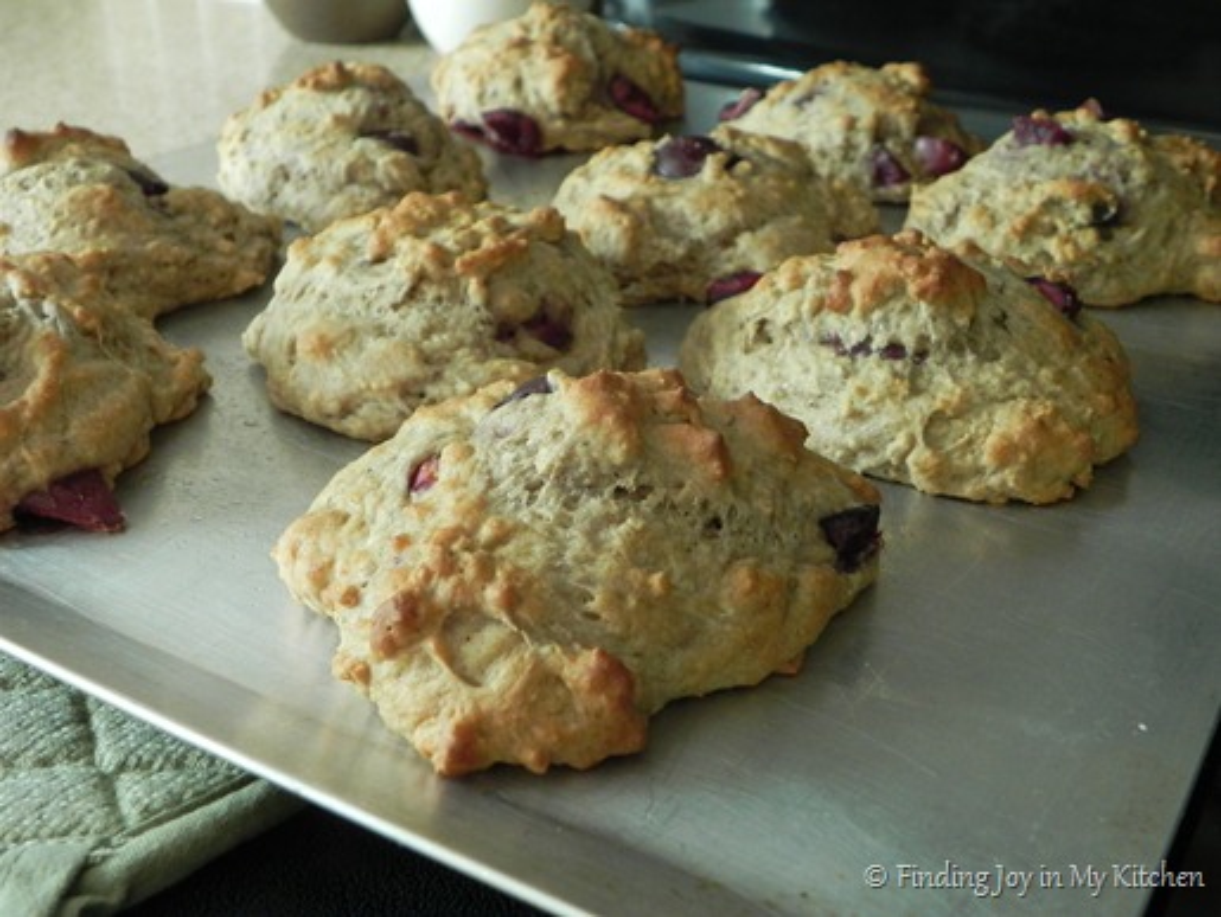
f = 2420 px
lens-to-baked scone at (577, 565) distance - 36 centimeters
farther object (point (150, 659) | point (131, 340)) - Point (131, 340)
the baked scone at (577, 565) to point (131, 340) straight line - 12 centimeters
sensor-to-dark red cherry chunk at (77, 503) distance - 40 centimeters
range point (150, 659) to point (221, 546) - 3 centimeters
depth to point (221, 546) - 40 centimeters
point (688, 456) camera range - 37 centimeters
